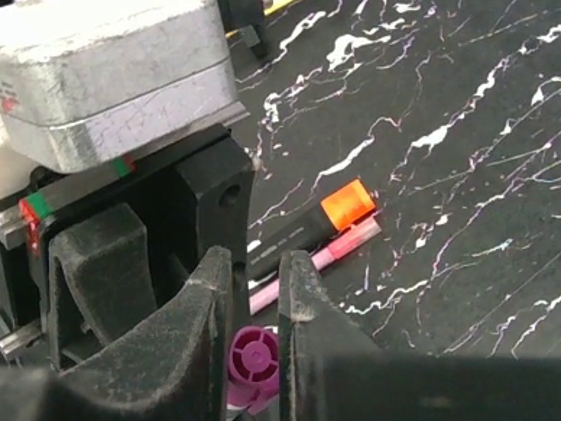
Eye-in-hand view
- In this picture, how far from the camera is pixel (x=305, y=6)? Use a full sentence.
- Measured from the camera, pixel (x=305, y=6) is 57.9cm away.
- In this picture, how far from the camera is pixel (x=0, y=97)? Use a full sentence.
- Measured from the camera, pixel (x=0, y=97) is 12.3cm away.
- In this picture, how far from the camera is pixel (x=28, y=64)? Use a full sentence.
- Measured from the camera, pixel (x=28, y=64) is 10.5cm away.
- In this picture, how far from the camera is pixel (x=272, y=317)? Use a full sentence.
- Measured from the camera, pixel (x=272, y=317) is 45.5cm away.
- In this picture, how far from the camera is pixel (x=369, y=126)? Use a full sentence.
- Measured from the camera, pixel (x=369, y=126) is 49.5cm away.
- In this picture, how far from the camera is pixel (x=339, y=91)? Use a full sentence.
- Measured from the camera, pixel (x=339, y=91) is 52.0cm away.
- Please estimate how far pixel (x=211, y=420) lies from pixel (x=272, y=317). Use a full sentence.
- Pixel (x=272, y=317) lies at a distance from pixel (x=211, y=420) of about 36.2cm.
- Pixel (x=211, y=420) is how far from the camera? Use a full sentence.
- The z-distance from the camera to pixel (x=211, y=420) is 9.6cm.
